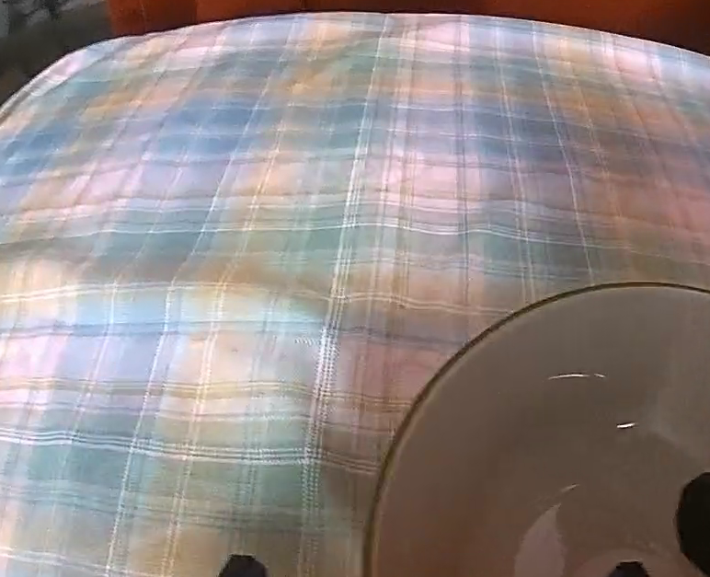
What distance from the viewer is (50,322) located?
0.246 metres

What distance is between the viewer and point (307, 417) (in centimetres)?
20.7

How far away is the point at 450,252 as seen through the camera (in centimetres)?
26.0

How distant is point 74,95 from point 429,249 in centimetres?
33.1

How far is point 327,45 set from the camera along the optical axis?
408mm

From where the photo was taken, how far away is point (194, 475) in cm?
19.4

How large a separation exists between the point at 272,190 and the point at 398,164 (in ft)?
0.226

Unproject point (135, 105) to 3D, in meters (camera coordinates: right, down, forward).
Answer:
(-0.158, -0.137, 0.373)

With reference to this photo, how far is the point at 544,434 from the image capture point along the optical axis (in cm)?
12.6

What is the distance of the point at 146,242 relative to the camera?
27.6 cm

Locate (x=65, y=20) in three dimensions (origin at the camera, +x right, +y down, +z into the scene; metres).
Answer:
(-1.017, -0.983, 1.640)

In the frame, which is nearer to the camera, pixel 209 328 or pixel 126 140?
pixel 209 328

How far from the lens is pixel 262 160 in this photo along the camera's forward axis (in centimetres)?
31.3

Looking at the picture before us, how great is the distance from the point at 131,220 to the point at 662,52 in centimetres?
42.3

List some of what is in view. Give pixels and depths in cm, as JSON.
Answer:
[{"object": "shallow grey bowl", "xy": [610, 437], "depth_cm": 13.1}, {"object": "plaid tablecloth", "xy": [239, 233], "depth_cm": 27.5}]

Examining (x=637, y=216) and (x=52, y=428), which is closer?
(x=52, y=428)

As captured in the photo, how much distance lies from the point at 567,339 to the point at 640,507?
5.5cm

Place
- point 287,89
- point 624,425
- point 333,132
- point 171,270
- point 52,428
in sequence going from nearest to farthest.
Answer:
point 624,425
point 52,428
point 171,270
point 333,132
point 287,89
